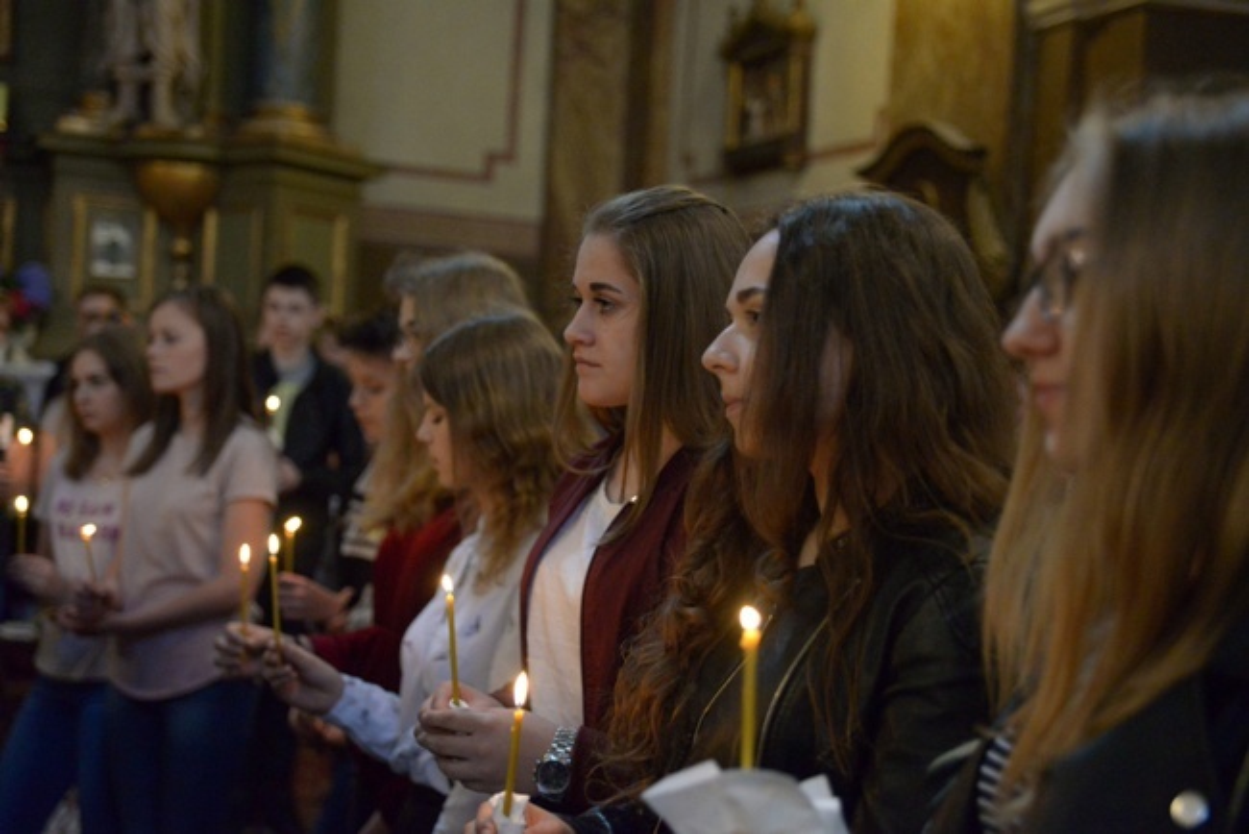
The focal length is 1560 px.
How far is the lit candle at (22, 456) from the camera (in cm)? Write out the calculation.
Opposite edges: (22, 426), (21, 493)
Real size ≈ 19.9 cm
Apparent size = √((22 − 21)² + (493 − 426)²) = 67 px
Distance from the camera = focal length × real size / apparent size = 1560 × 19.9 / 67 = 463.3 cm
